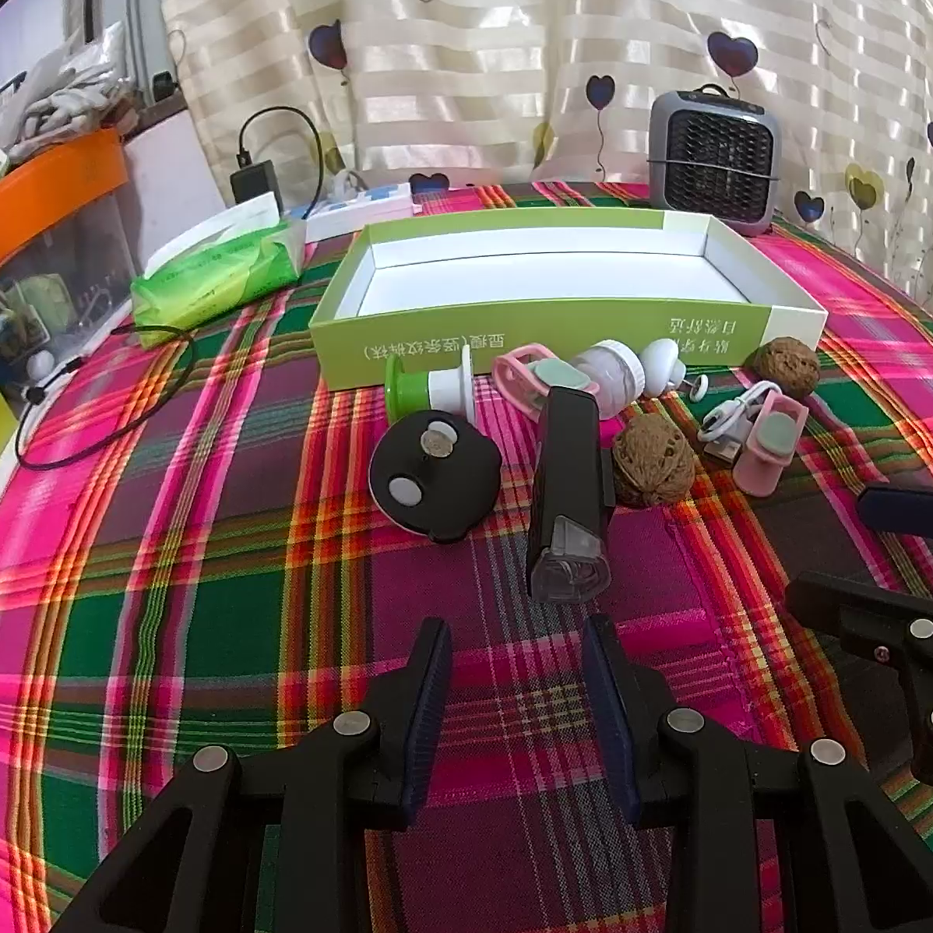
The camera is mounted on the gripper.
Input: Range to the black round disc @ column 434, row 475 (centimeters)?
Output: 14.6 cm
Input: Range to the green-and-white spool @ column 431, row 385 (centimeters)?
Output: 16.3 cm
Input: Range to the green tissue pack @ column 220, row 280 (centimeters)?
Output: 26.2 cm
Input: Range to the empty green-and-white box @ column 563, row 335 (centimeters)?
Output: 19.0 cm
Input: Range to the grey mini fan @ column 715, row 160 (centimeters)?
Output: 30.3 cm
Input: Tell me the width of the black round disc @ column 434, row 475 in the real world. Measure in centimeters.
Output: 4.1 cm
